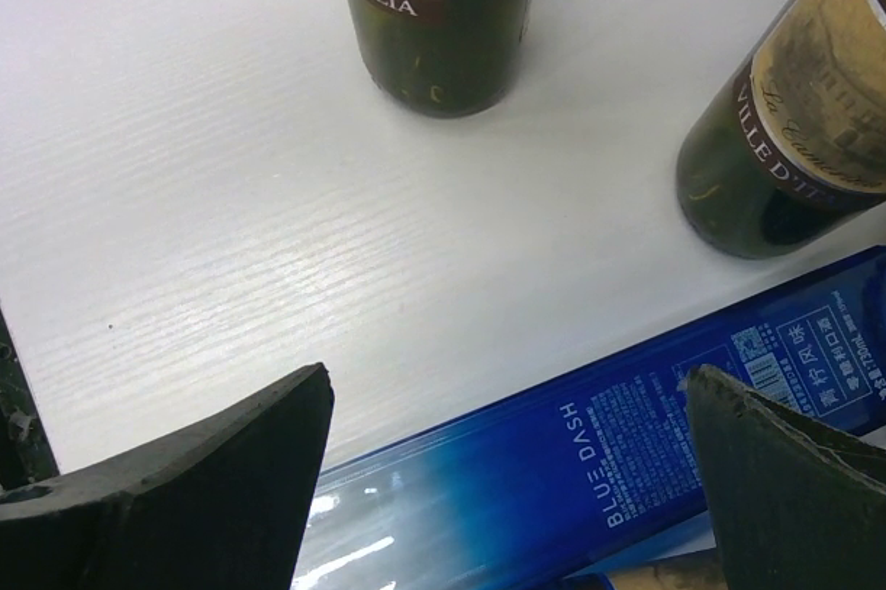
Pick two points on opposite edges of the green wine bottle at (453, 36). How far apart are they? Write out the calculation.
Physical span ~ 6.6 cm
Edges: (357, 36), (522, 36)
Span in pixels = 522 - 357 = 165 px
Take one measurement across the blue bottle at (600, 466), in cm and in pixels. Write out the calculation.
Physical span ~ 5.8 cm
Edges: (562, 375), (632, 543)
Span in pixels = sqrt((632 - 562)**2 + (543 - 375)**2) = 182 px
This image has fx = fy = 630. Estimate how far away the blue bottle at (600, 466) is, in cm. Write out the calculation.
Distance = focal length * physical span / span in pixels = 630 * 5.8 / 182 = 20.1 cm
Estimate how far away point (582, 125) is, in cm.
29.5
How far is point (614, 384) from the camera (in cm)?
21.0
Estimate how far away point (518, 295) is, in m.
0.275
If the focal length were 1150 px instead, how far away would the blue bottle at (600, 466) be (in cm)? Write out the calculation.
Distance = focal length * physical span / span in pixels = 1150 * 5.8 / 182 = 36.6 cm
